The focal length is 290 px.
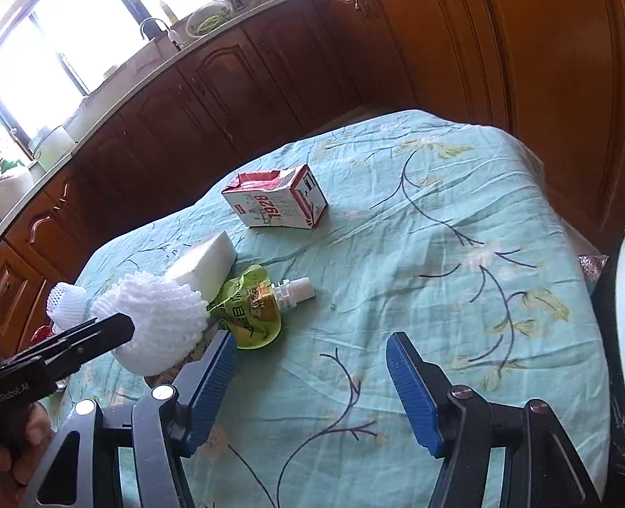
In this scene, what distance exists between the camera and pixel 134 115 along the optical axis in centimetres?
109.0

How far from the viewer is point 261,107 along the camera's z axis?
1287 millimetres

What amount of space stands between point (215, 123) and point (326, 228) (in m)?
1.300

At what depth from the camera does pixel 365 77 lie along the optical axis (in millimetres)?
1167

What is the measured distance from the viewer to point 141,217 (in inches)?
55.84

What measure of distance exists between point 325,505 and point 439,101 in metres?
1.034

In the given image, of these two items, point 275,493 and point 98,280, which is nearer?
point 275,493

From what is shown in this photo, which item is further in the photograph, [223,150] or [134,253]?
[223,150]

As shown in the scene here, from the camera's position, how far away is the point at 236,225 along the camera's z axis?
0.307m

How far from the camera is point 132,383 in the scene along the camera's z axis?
0.726 ft

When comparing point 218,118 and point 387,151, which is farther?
point 218,118

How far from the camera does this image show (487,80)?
534 mm

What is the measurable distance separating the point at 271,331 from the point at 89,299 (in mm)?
436

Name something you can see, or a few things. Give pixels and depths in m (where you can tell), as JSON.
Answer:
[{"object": "smaller foam net", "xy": [64, 298]}, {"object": "green drink pouch", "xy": [250, 308], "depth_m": 0.190}]

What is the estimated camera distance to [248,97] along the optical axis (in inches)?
48.60

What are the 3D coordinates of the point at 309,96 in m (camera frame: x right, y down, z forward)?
(-0.013, -0.807, 1.316)

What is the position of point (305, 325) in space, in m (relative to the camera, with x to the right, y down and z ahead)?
(-0.004, 0.047, 0.187)

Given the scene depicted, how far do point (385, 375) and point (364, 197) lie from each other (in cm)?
15.4
